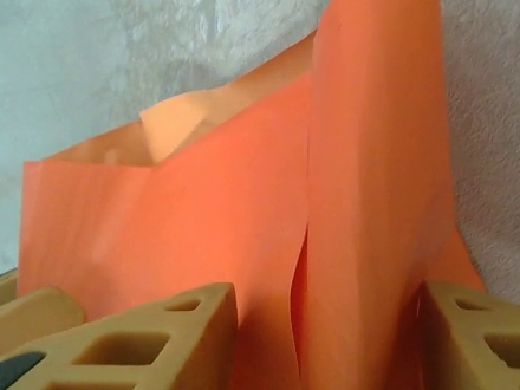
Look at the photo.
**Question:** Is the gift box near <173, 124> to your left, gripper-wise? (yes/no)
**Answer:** yes

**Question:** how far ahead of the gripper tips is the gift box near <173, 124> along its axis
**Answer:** 8.6cm

